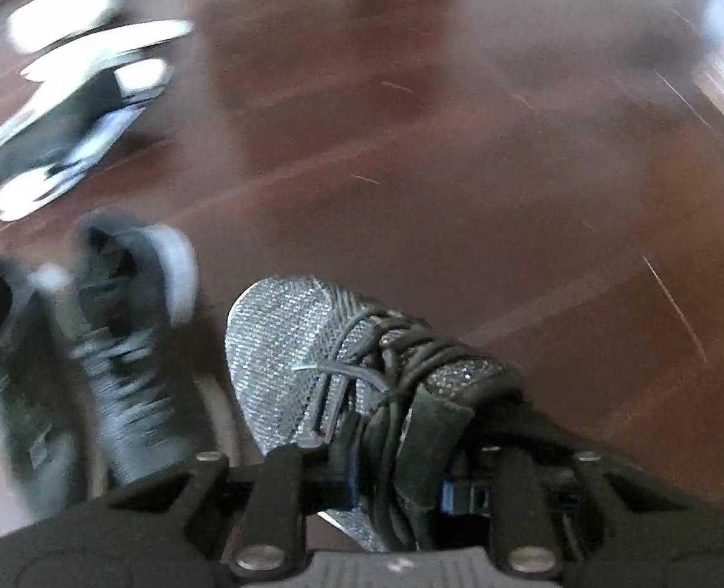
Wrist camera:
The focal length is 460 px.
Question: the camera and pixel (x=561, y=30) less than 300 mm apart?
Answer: no

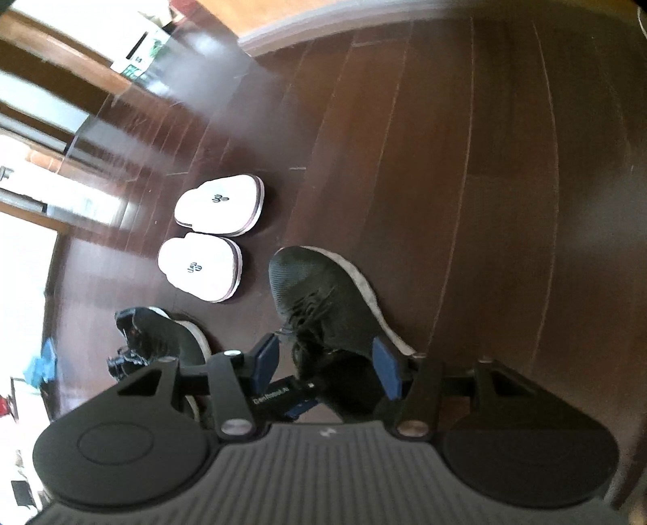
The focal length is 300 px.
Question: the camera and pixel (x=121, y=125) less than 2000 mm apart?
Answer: yes

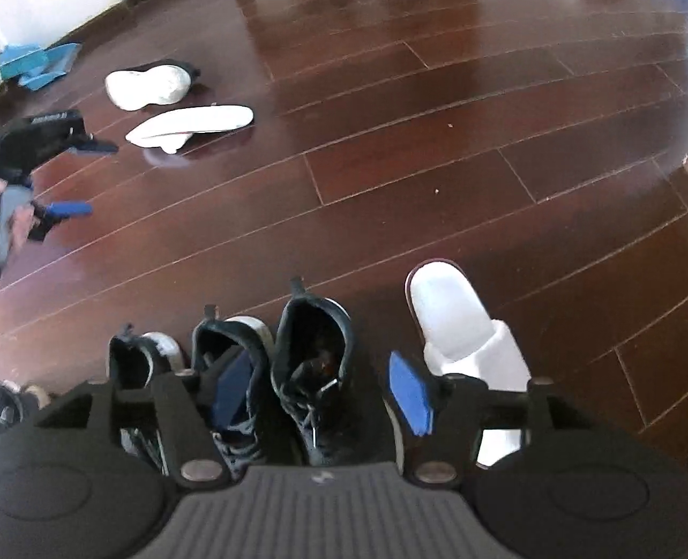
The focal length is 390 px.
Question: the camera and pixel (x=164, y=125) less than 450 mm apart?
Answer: no

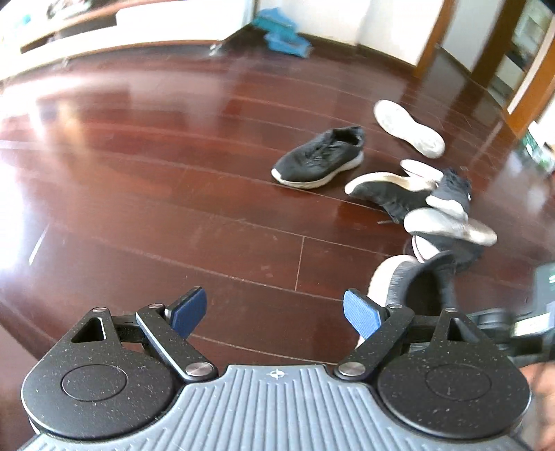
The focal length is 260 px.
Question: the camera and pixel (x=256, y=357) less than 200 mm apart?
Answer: no

